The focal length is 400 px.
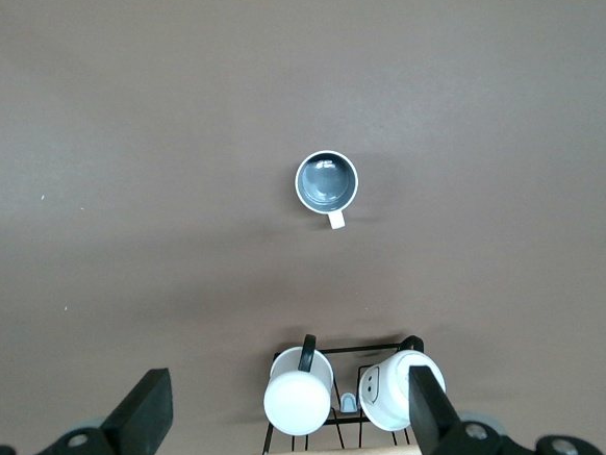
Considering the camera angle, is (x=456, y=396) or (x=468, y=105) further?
(x=456, y=396)

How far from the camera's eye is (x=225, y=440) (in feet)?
2.29

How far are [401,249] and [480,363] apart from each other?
236mm

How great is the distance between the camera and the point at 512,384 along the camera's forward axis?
65.3cm

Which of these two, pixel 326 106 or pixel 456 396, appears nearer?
pixel 326 106

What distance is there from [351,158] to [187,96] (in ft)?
0.86

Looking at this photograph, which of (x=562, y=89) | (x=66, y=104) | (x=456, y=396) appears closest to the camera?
(x=562, y=89)

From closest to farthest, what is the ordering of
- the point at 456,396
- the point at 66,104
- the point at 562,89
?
the point at 562,89
the point at 66,104
the point at 456,396

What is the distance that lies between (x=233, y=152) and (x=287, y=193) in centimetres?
10.3

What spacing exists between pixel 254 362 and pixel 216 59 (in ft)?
1.57

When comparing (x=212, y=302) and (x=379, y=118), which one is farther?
(x=212, y=302)

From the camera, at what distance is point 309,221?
62.8 centimetres

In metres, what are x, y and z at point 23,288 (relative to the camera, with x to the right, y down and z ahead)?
(-0.458, 0.101, 0.671)

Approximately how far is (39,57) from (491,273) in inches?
30.10

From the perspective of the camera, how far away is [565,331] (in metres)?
0.63

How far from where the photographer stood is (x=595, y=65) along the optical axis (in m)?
0.57

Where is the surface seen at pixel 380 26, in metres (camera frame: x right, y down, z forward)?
(0.112, -0.290, 0.575)

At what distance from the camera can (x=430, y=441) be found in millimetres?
118

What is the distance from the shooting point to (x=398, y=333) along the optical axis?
0.65 metres

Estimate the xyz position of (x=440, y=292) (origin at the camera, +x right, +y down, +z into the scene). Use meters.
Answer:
(0.220, 0.103, 0.634)

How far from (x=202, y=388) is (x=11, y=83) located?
562 millimetres

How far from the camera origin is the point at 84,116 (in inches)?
24.40

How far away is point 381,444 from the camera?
25.96 inches
